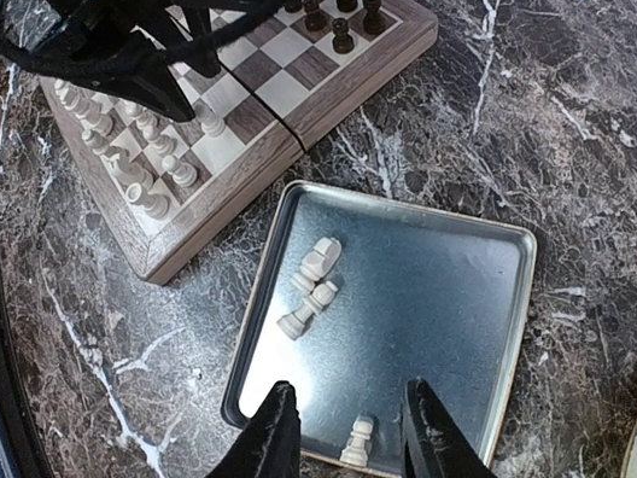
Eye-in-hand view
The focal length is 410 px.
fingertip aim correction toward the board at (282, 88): left by 4.7 centimetres / up by 2.9 centimetres
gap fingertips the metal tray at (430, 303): 16.3 centimetres
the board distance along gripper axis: 22.5 centimetres
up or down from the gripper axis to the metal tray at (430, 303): down
